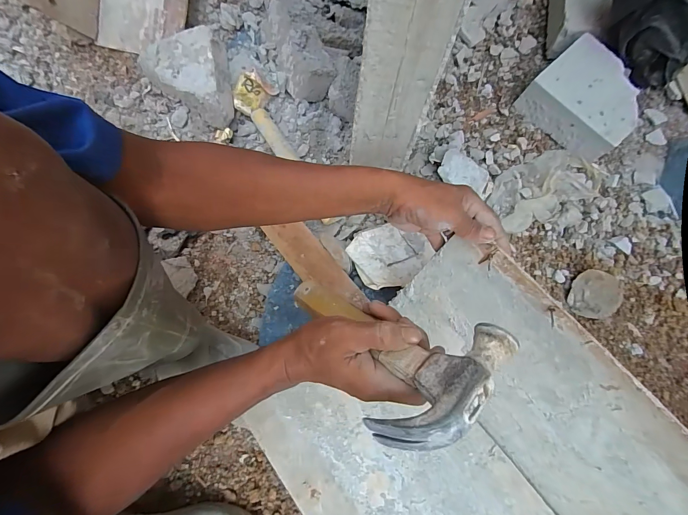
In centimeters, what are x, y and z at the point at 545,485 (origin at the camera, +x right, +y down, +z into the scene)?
(26.0, 29.5, 42.7)

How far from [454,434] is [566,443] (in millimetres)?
277

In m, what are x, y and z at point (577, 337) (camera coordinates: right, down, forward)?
(0.242, 0.083, 0.341)

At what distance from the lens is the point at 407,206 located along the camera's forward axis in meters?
0.353

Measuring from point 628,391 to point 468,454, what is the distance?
0.671 feet

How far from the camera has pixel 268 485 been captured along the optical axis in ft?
1.593

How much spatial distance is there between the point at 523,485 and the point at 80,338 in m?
0.515

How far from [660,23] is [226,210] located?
0.757 metres

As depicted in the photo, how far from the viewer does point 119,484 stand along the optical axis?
265 millimetres

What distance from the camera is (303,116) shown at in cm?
66.7

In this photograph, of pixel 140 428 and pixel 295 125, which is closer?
pixel 140 428

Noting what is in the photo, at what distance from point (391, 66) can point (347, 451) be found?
0.441 metres

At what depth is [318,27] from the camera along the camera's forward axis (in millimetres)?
697

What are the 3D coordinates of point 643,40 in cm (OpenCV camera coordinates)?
(53.6, -38.9, 59.2)

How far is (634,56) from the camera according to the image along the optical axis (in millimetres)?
634

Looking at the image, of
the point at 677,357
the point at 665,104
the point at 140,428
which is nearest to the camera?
the point at 140,428

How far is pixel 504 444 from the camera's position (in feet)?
1.477

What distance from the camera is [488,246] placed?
1.242 feet

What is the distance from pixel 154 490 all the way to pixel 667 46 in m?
1.108

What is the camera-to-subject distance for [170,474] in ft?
1.599

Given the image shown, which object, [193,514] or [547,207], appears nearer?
[193,514]

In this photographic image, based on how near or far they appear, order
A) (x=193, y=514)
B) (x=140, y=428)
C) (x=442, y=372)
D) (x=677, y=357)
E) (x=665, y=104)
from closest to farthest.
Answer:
(x=442, y=372) < (x=140, y=428) < (x=193, y=514) < (x=677, y=357) < (x=665, y=104)

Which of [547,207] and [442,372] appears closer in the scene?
[442,372]
